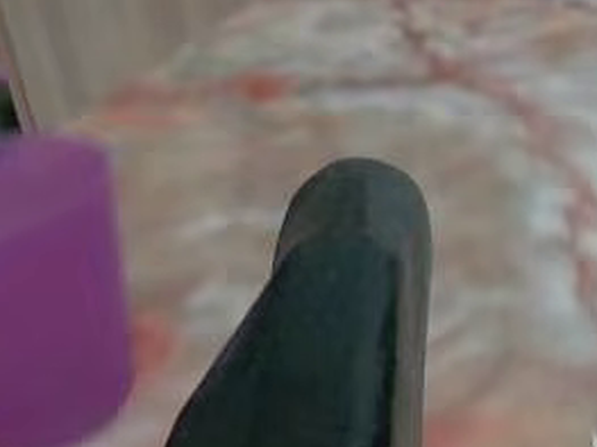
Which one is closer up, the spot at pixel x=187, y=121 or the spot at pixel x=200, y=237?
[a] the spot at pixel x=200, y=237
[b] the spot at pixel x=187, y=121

a

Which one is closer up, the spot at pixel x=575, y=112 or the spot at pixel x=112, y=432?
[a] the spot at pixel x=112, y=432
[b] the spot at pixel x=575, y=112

a

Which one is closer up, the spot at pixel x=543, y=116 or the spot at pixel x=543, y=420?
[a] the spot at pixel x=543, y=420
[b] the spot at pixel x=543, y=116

a

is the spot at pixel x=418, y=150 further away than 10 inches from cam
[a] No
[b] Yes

b

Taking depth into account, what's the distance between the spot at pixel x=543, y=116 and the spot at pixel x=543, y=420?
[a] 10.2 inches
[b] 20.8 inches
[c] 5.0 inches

a

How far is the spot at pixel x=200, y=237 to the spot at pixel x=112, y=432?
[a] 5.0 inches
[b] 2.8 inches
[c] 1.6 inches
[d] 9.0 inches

a

